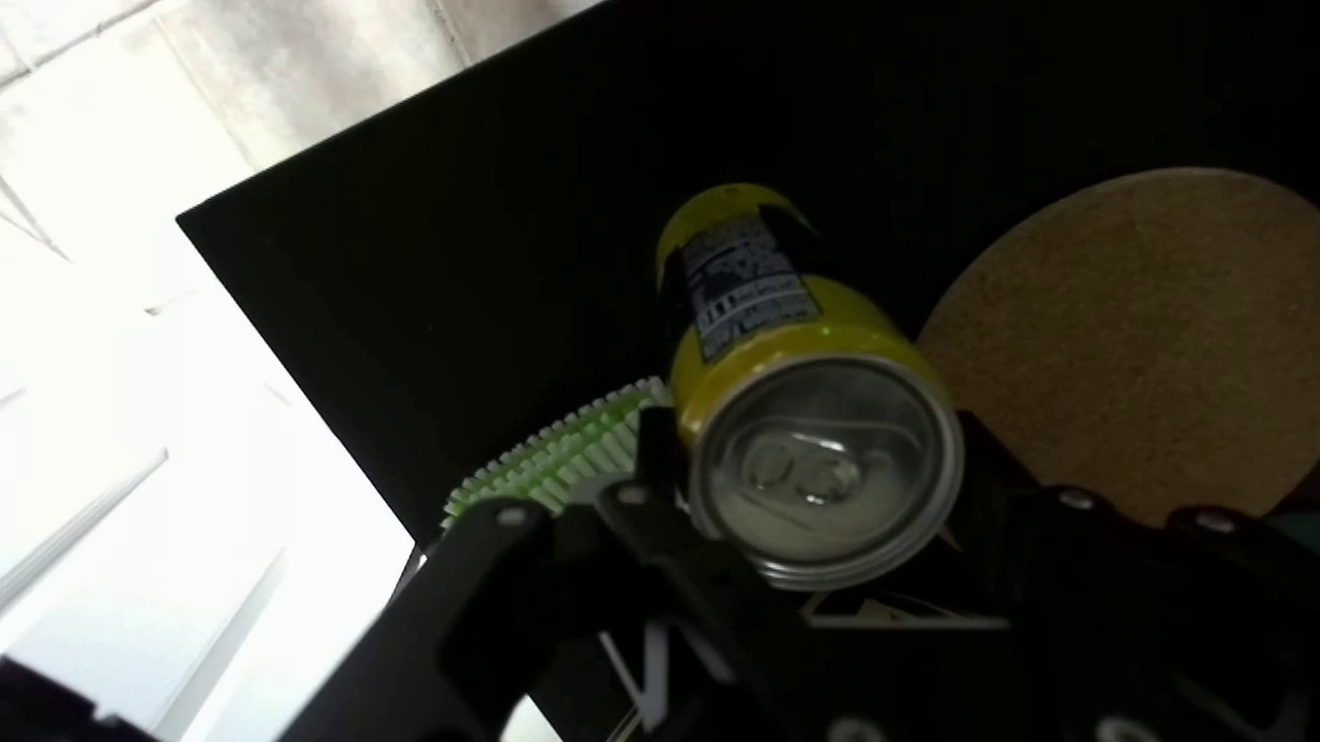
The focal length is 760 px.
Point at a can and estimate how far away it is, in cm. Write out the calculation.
Location: (813, 408)
Opposite edges: (675, 403), (928, 363)
Apparent span = sqrt((928 - 675)**2 + (403 - 363)**2) = 256 px
Physical span ~ 5.0 cm
Distance from the camera = focal length * physical span / apparent span = 760 * 5.0 / 256 = 14.8 cm
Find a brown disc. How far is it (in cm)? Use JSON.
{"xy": [1120, 336], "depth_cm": 28.2}
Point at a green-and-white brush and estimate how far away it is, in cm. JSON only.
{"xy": [580, 449], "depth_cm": 27.1}
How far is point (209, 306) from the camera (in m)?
1.035
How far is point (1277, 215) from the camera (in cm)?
26.5
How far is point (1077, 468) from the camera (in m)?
0.307
